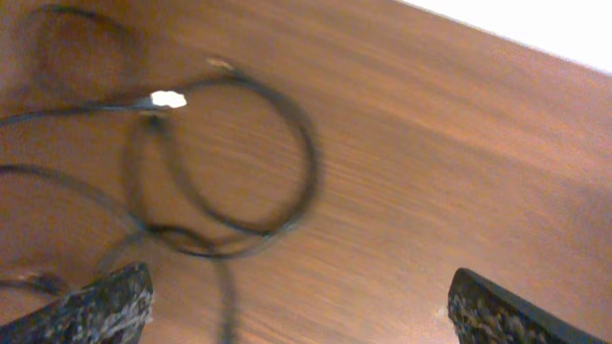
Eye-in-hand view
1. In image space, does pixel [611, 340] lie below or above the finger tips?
below
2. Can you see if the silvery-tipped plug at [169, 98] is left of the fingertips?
yes
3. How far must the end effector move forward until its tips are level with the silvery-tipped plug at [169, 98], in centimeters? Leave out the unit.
27
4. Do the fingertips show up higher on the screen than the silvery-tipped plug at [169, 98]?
no
